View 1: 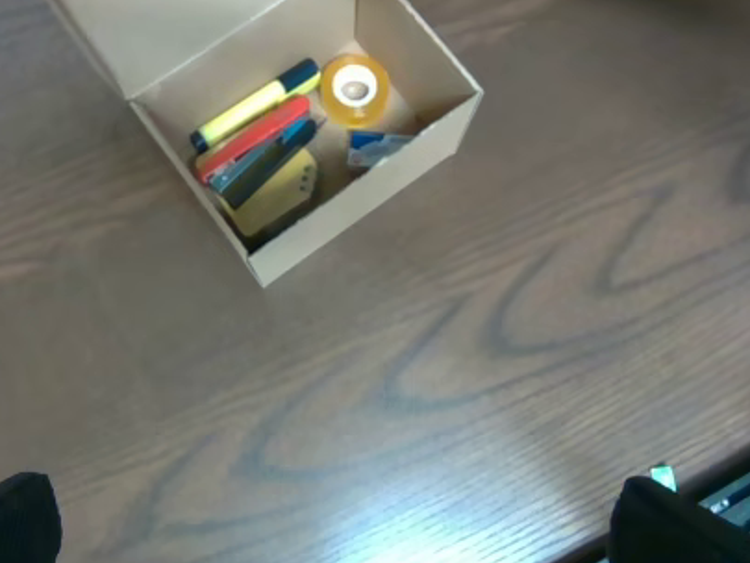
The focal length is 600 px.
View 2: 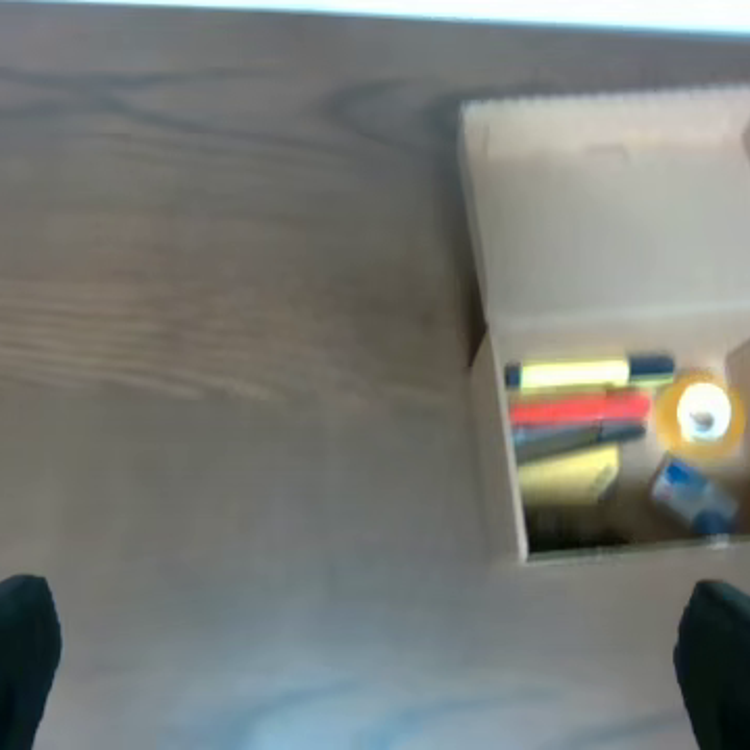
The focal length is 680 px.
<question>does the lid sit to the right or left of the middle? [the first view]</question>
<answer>left</answer>
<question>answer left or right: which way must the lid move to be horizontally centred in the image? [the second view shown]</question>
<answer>left</answer>
